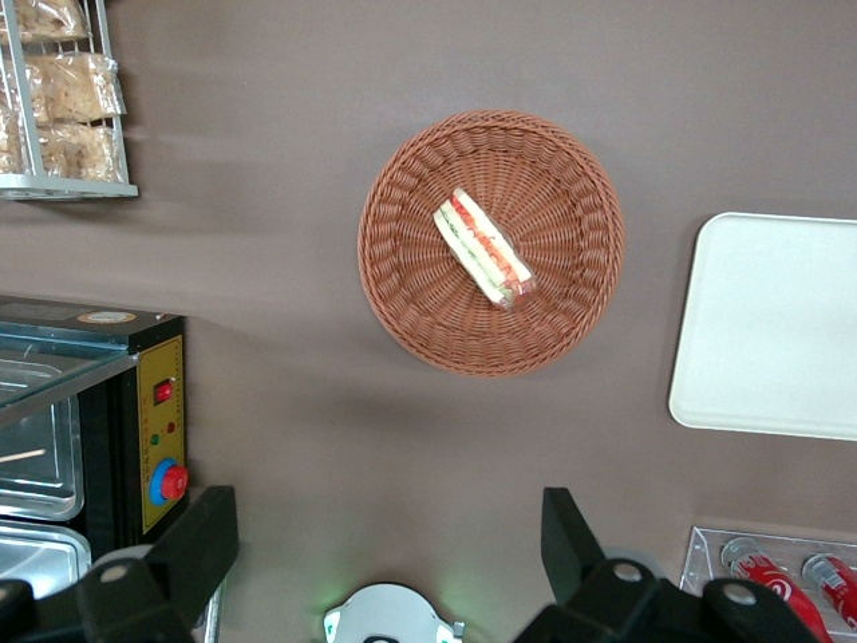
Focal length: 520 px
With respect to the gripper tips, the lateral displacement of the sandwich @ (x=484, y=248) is 2.7 inches right.
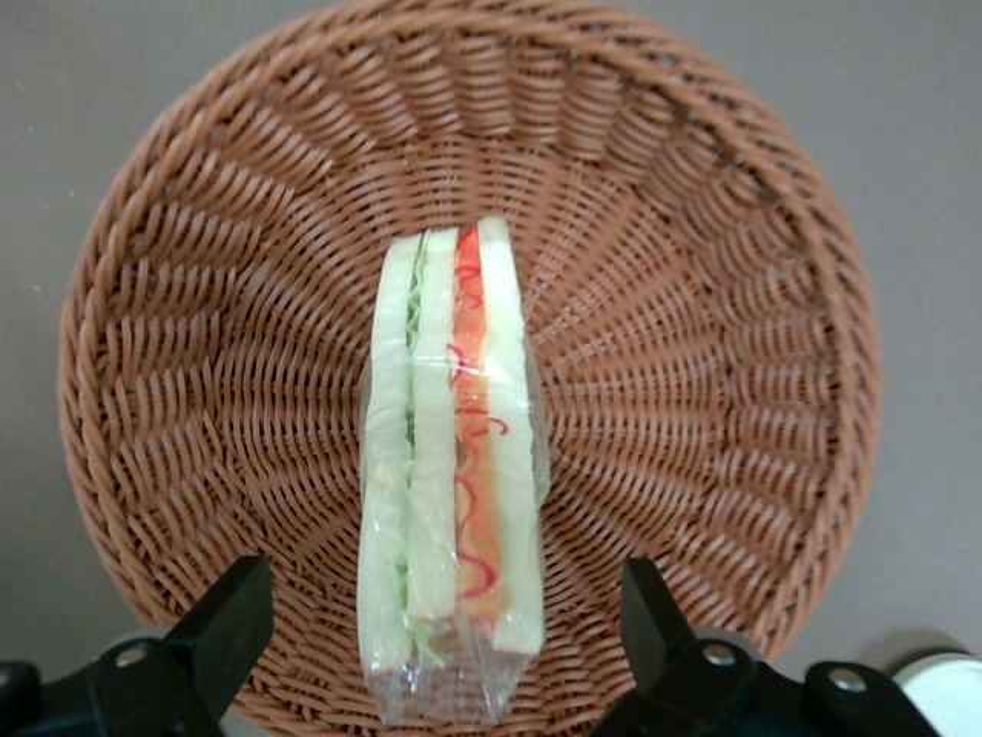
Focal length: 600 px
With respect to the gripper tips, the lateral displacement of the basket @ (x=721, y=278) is 4.1 inches right.
